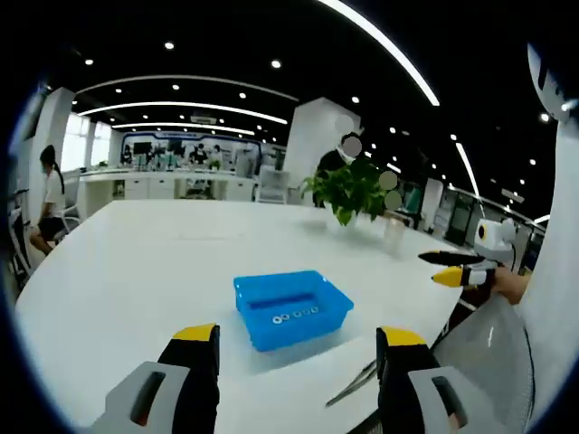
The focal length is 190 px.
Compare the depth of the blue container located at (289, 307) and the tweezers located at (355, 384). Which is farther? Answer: The blue container
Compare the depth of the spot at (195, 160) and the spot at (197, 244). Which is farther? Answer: The spot at (195, 160)
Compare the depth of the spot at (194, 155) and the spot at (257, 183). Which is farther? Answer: The spot at (194, 155)
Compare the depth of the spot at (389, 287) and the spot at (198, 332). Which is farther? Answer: The spot at (389, 287)
